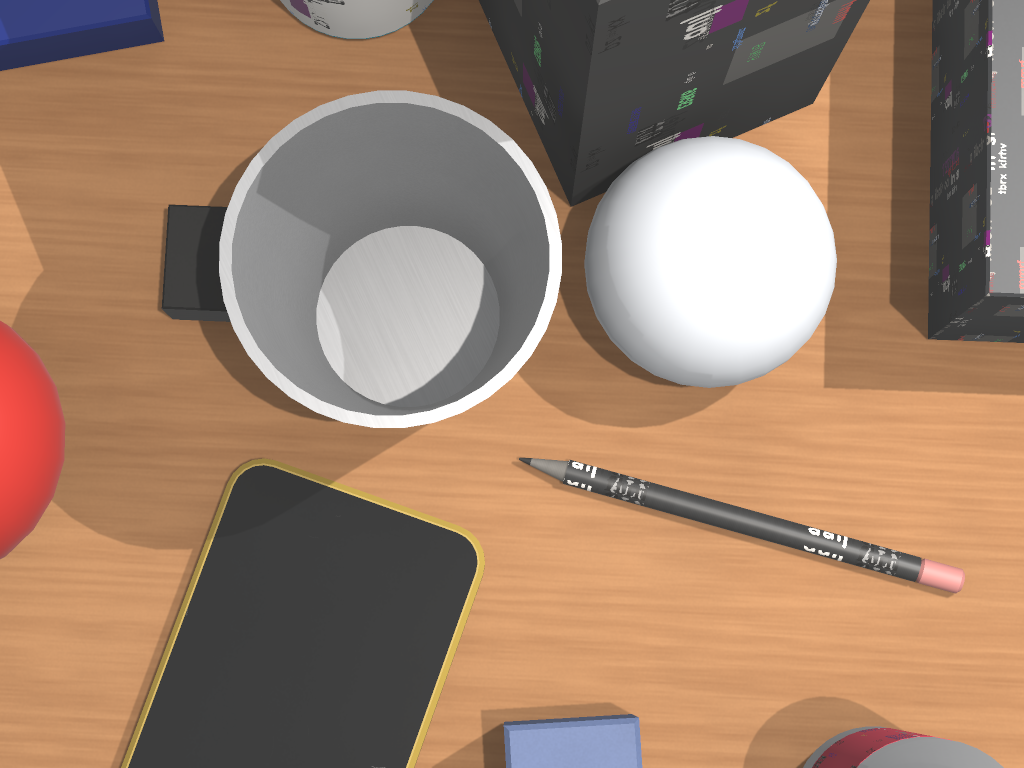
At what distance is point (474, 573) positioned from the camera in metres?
0.581

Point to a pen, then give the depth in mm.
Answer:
(752, 523), 584 mm

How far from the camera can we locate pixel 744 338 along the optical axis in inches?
21.33

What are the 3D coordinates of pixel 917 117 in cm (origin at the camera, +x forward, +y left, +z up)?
(60.6, -11.5, 7.6)

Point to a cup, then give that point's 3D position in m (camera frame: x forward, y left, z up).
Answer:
[390, 259], at (0.597, 0.034, 0.035)

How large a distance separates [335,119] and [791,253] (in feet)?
0.393

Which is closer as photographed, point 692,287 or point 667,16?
point 667,16

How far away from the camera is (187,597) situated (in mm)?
581

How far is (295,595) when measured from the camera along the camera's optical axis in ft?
1.905

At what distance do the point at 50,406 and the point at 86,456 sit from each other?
4.3cm

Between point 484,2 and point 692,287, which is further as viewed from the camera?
point 484,2

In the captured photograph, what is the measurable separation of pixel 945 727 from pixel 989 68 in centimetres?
18.1

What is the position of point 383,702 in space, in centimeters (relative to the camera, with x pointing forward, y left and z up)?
(57.7, 3.5, -8.6)

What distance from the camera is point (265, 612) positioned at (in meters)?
0.580

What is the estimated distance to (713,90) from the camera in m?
0.533

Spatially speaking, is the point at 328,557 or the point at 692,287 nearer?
the point at 692,287

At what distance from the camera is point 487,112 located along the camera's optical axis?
23.87 inches

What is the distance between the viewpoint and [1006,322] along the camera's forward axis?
1.848ft

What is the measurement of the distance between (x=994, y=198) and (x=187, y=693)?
25.0 centimetres
